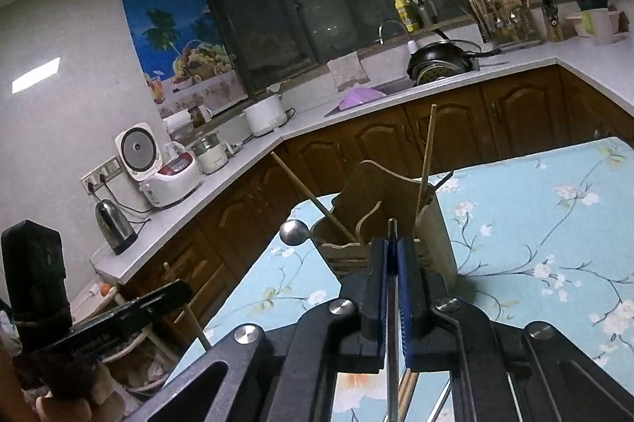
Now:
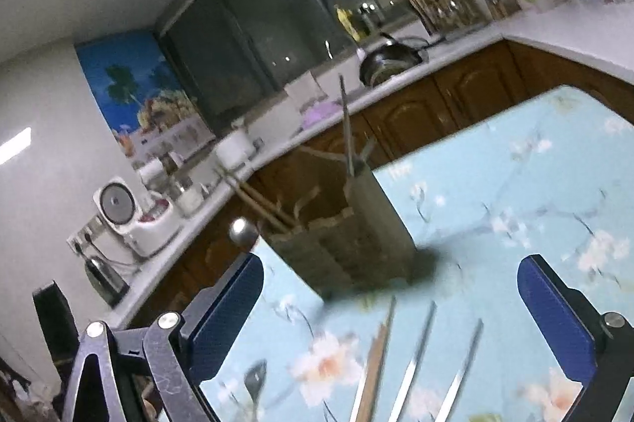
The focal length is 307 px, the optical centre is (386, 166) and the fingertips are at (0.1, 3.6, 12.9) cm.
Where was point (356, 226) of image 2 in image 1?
[416, 252]
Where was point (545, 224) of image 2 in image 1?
[582, 280]
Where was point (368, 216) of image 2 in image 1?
[430, 244]
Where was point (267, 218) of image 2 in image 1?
[323, 225]
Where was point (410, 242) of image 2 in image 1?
[455, 269]
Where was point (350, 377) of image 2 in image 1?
[381, 390]
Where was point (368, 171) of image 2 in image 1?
[434, 199]
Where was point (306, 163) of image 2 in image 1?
[373, 176]
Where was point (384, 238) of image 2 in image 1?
[437, 265]
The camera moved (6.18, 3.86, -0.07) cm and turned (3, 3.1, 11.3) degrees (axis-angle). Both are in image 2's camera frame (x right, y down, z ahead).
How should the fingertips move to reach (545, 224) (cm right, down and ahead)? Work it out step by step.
Match in image 1: (582, 280)
Lens distortion: too large to triangulate
Depth ≈ 27.9 cm
Right of the camera ≈ 16.2 cm
Down from the camera ≈ 5.9 cm
Offset = (right, down, depth) − fingertips = (16.2, 5.9, 27.9) − (0.1, 3.6, 12.9) = (16.1, 2.3, 15.0) cm
Is that point where the fingertips would close? no
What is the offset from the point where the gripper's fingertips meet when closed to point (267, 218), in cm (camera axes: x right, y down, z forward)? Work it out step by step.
Match in image 1: (323, 225)
Lens distortion: too large to triangulate
Depth ≈ 33.8 cm
Right of the camera ≈ -14.0 cm
Down from the camera ≈ 6.2 cm
Offset = (right, down, depth) − fingertips = (-14.0, 6.2, 33.8) − (0.1, 3.6, 12.9) = (-14.1, 2.6, 20.9) cm
Is that point where the fingertips would close? no
